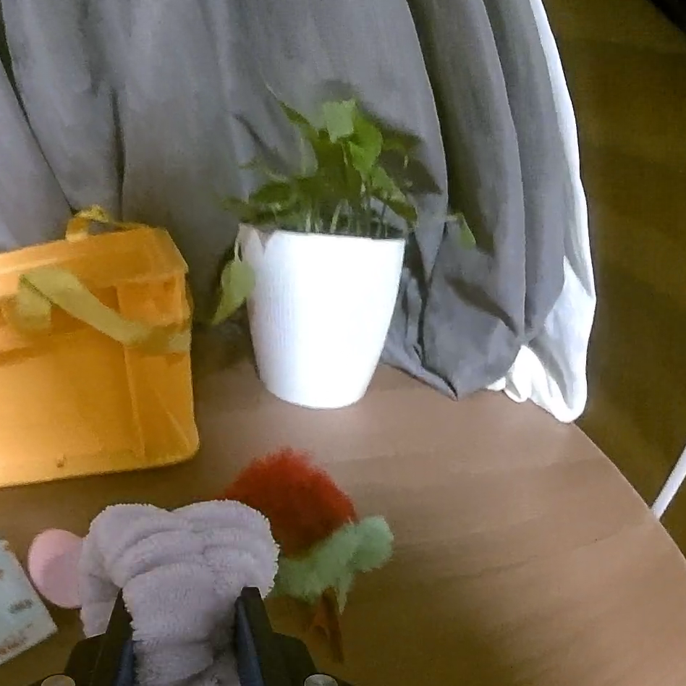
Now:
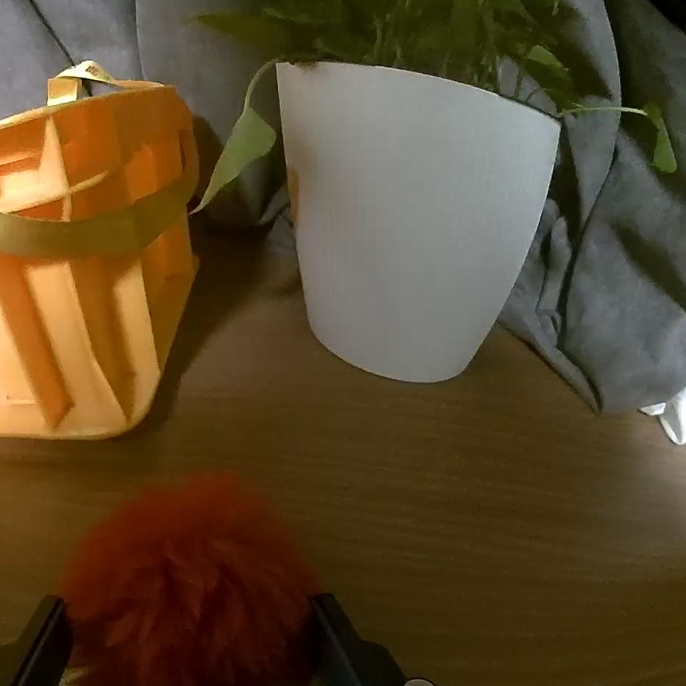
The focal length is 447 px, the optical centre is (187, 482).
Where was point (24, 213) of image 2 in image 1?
[154, 327]
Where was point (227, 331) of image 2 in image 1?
[213, 396]
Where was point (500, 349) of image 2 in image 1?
[382, 376]
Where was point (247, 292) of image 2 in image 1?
[213, 371]
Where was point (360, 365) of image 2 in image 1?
[302, 403]
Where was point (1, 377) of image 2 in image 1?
[101, 433]
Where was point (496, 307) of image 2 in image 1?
[377, 351]
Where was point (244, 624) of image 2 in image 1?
[319, 495]
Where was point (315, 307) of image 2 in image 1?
[267, 373]
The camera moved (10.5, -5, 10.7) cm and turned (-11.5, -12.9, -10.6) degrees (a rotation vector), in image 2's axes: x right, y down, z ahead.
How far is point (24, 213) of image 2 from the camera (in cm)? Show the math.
Same point in image 1: (154, 327)
Lens distortion: too large to triangulate
Depth ≈ 11.3 cm
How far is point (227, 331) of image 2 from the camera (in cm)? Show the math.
Same point in image 1: (213, 396)
Lens distortion: too large to triangulate
Depth ≈ 24.8 cm
